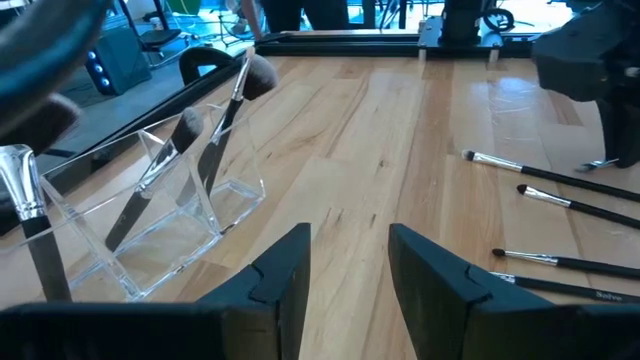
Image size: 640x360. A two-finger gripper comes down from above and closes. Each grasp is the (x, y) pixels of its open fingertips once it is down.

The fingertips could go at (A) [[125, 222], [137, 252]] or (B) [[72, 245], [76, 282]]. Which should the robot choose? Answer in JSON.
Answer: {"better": "B", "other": "slips"}

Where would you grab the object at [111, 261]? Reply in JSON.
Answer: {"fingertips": [[60, 259], [118, 229]]}

